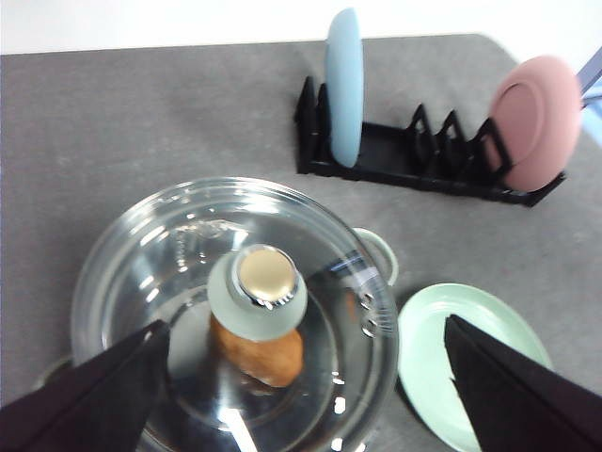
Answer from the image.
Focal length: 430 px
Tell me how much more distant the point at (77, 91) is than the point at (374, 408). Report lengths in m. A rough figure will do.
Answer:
0.27m
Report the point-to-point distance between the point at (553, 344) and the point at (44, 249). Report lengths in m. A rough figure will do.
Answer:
0.63m
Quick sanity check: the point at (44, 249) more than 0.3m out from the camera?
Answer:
Yep
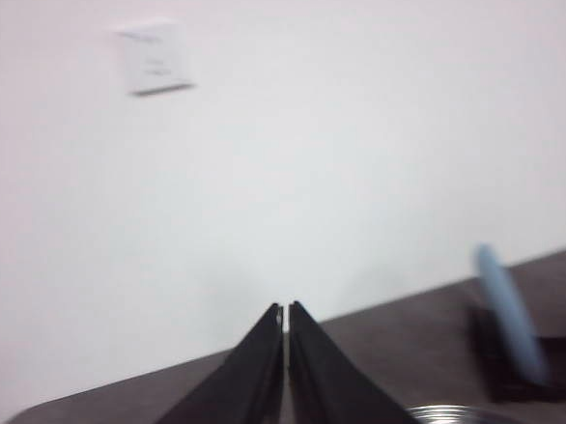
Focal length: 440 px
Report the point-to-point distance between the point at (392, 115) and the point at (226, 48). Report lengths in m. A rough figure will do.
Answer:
0.31m
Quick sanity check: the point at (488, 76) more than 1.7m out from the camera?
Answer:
Nope
